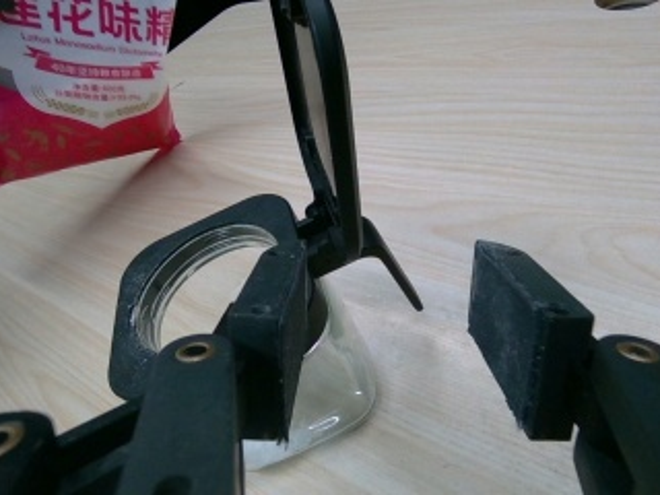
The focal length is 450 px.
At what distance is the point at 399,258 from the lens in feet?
0.801

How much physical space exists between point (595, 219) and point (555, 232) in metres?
0.020

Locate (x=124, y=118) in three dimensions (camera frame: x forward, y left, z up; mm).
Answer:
(363, 162, 102)

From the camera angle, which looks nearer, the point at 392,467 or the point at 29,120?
the point at 392,467

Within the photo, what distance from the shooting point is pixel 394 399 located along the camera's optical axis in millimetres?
194

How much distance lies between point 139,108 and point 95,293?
15.1cm

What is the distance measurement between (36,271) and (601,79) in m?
0.438

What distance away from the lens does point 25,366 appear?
292 millimetres

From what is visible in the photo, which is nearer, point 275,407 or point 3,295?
point 275,407

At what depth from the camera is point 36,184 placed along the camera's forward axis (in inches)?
18.88

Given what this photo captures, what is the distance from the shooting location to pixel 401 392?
0.636 ft

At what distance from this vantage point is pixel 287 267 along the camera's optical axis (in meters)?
0.089

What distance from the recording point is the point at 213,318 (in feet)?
0.862

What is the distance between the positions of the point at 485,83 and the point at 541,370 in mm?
302

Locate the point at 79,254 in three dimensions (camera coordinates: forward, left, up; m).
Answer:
(0.359, 0.196, -0.006)

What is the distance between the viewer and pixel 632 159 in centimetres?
23.4

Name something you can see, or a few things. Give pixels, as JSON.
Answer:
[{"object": "jar", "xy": [192, 289]}]

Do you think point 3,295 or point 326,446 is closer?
point 326,446
